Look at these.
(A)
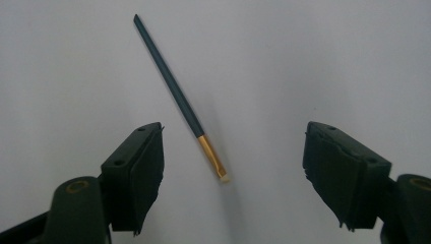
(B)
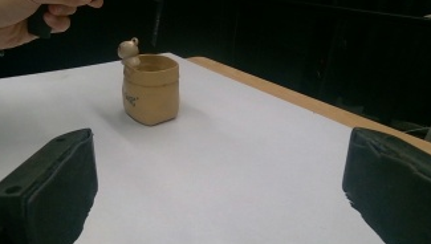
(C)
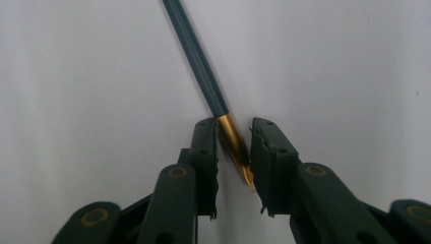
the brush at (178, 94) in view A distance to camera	17.2 cm
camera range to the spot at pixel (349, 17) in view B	112.7 cm
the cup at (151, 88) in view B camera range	35.8 cm
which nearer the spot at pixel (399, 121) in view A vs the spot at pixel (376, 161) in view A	The spot at pixel (376, 161) in view A
